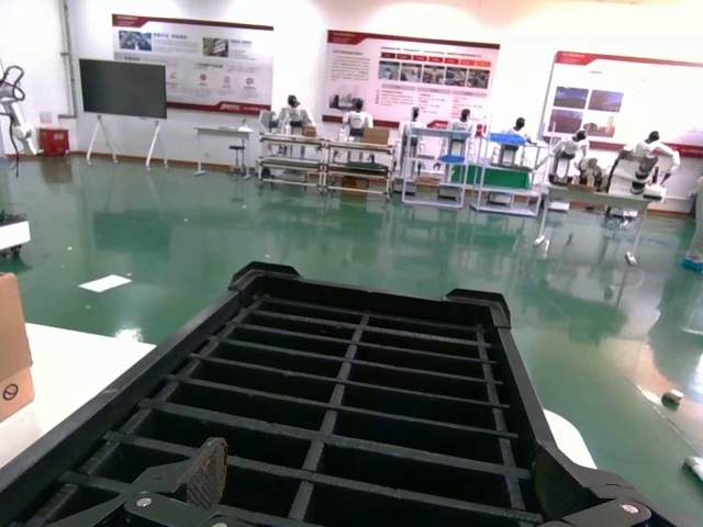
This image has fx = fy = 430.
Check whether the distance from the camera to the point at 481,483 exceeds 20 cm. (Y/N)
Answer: Y
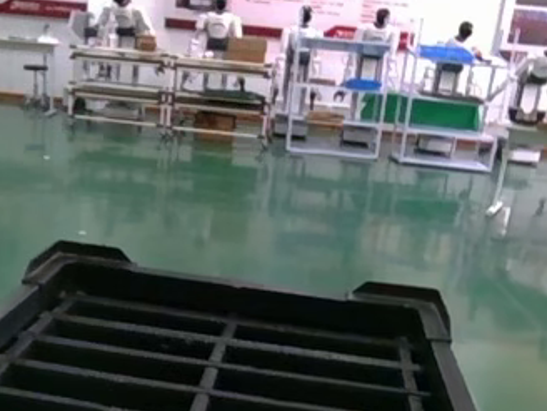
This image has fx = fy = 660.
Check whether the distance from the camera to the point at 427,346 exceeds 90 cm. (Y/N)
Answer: N
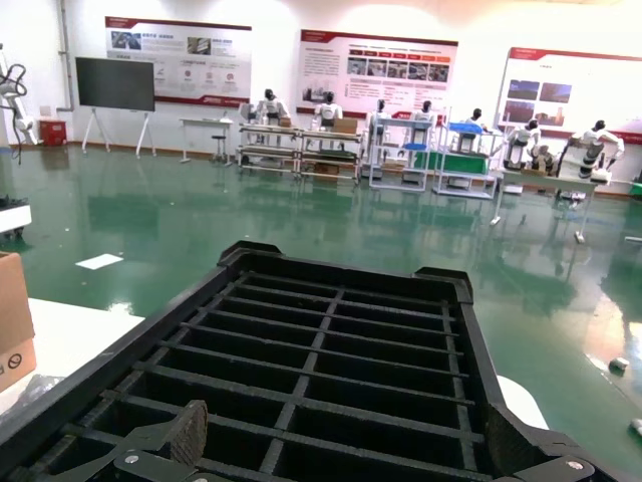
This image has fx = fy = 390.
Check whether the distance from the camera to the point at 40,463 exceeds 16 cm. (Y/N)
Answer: Y
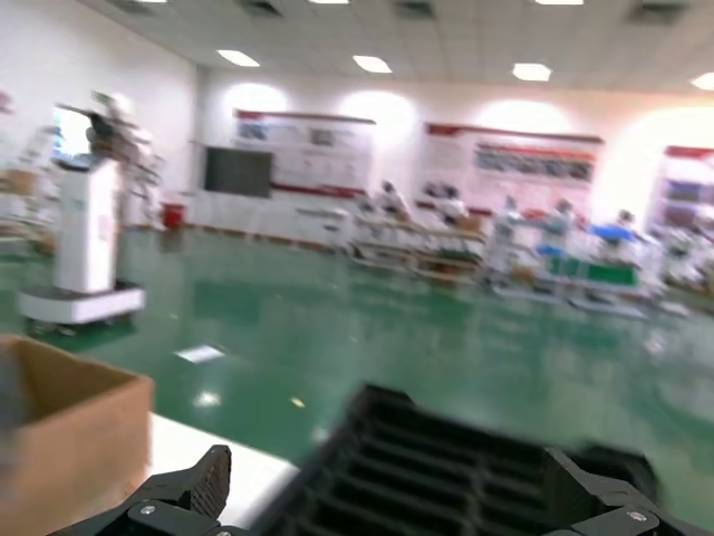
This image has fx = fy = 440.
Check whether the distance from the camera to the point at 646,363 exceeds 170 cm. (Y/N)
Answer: Y
